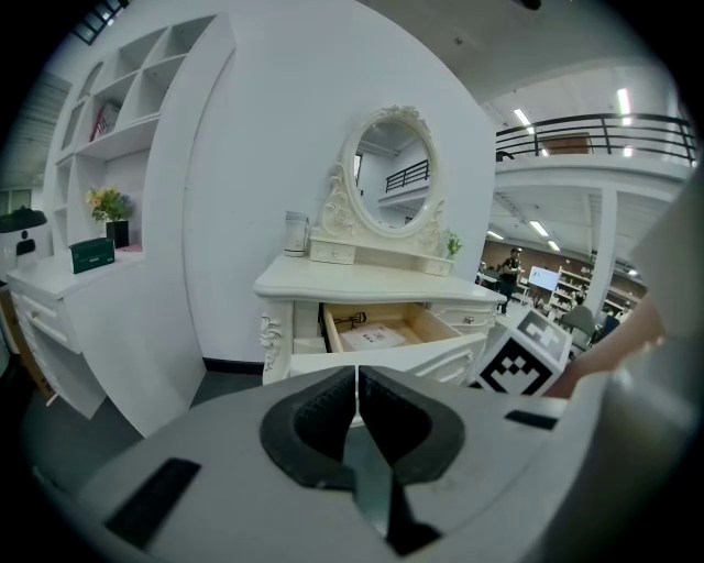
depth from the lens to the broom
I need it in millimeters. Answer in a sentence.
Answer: There isn't a broom in this view.
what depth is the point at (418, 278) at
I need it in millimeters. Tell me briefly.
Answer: Looks like 637 mm.
